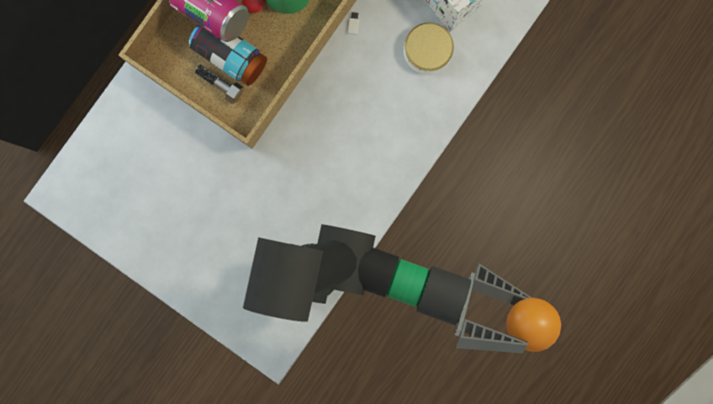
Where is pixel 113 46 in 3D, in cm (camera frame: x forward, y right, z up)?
(235.0, -65.1, 41.6)

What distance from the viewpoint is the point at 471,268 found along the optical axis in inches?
91.31

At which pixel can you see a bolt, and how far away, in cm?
[220,84], 149.6 cm

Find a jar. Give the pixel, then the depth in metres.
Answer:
(229,55), 1.461 metres

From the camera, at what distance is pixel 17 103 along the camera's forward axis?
2050mm

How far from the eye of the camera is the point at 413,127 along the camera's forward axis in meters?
1.52

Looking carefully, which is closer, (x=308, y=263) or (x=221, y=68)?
(x=308, y=263)

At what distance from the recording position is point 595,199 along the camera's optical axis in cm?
233.1

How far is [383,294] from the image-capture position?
1136 millimetres

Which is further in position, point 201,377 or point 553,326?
point 201,377

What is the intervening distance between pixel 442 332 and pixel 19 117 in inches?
46.90

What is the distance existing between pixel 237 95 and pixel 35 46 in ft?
2.34

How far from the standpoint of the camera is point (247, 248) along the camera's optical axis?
1.51 metres

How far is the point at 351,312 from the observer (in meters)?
2.31

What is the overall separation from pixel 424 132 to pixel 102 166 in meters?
0.56

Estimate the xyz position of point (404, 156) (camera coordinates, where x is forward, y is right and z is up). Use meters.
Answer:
(1.518, 0.082, 0.079)

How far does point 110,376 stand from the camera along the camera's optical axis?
2301 mm

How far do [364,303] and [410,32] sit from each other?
991 mm

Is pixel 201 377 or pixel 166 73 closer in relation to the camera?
pixel 166 73
